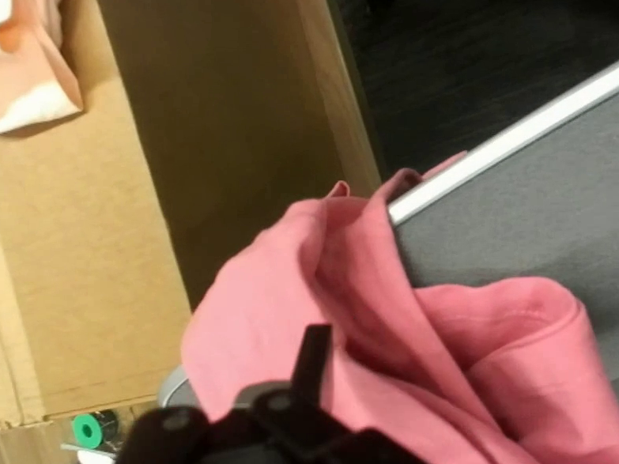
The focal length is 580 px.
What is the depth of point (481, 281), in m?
0.19
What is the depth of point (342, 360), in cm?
16.9
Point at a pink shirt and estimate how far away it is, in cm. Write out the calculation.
Location: (464, 370)
Edges: (220, 272), (602, 367)
Apparent size = √((602 - 220)² + (367 - 272)²) = 394 px
True size ≈ 14.3 cm
Depth = focal length · true size / apparent size = 580 · 14.3 / 394 = 21.1 cm
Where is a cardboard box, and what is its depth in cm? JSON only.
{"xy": [60, 228], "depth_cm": 38.5}
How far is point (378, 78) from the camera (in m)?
1.33
